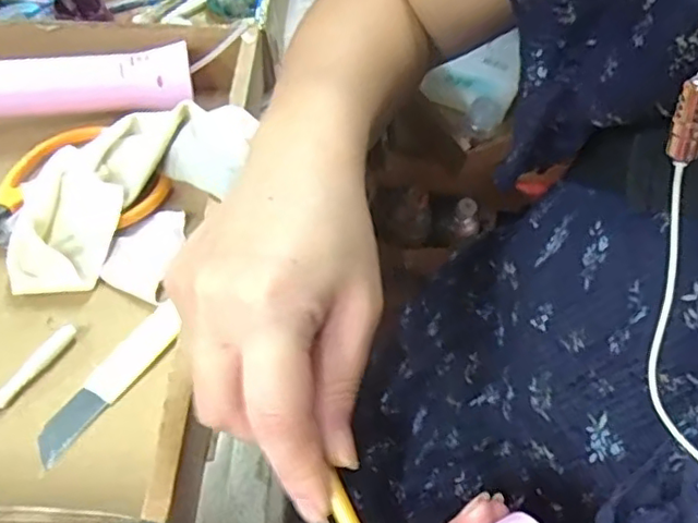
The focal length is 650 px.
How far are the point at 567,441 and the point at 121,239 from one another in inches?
10.88

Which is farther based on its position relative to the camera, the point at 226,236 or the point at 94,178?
the point at 94,178

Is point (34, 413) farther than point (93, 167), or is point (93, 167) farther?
point (93, 167)

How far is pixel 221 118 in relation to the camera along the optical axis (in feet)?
1.318

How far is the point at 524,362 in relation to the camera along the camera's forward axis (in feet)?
0.969

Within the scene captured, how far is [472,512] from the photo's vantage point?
0.257m

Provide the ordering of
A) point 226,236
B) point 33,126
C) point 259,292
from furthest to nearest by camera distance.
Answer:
point 33,126, point 226,236, point 259,292

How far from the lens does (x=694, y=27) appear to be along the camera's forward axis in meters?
0.193

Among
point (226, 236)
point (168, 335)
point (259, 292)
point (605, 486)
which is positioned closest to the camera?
point (259, 292)

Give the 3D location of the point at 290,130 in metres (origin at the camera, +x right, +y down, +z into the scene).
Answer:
(-0.024, -0.053, 0.266)

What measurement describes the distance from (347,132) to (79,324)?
199 millimetres

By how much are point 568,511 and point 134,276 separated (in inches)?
10.46

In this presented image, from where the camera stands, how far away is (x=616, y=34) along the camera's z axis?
224 mm

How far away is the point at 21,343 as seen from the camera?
36.0cm

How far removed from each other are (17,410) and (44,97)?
0.695 feet

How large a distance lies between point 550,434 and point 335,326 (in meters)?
0.123

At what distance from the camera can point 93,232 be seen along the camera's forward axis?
0.387 meters

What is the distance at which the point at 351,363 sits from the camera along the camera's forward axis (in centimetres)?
23.5

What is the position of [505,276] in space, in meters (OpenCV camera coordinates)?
(0.078, 0.007, 0.324)

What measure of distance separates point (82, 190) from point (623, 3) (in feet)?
0.985

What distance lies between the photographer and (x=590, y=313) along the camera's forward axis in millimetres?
262

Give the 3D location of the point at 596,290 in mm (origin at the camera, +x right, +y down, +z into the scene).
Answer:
(100, 12, 261)

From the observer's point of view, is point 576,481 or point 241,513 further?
point 241,513
